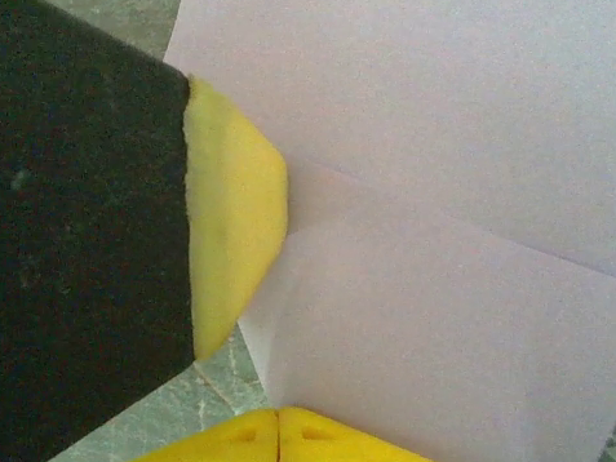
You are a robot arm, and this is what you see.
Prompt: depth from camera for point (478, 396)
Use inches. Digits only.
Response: 3

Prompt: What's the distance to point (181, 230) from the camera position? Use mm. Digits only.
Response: 60

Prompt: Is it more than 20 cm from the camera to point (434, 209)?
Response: Nope.

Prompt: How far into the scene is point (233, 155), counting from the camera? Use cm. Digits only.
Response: 7

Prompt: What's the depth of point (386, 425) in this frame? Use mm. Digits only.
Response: 89

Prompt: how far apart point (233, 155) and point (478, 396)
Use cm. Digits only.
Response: 6

